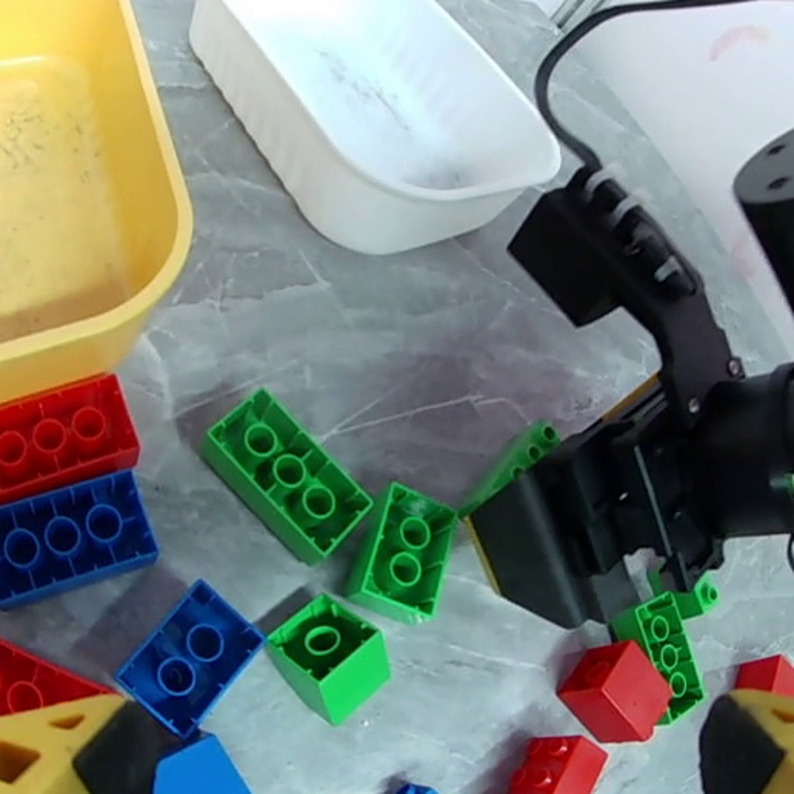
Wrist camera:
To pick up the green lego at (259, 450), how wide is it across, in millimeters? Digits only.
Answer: 36
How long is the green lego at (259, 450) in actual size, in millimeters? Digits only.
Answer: 66
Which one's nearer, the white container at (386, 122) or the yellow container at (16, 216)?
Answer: yellow container
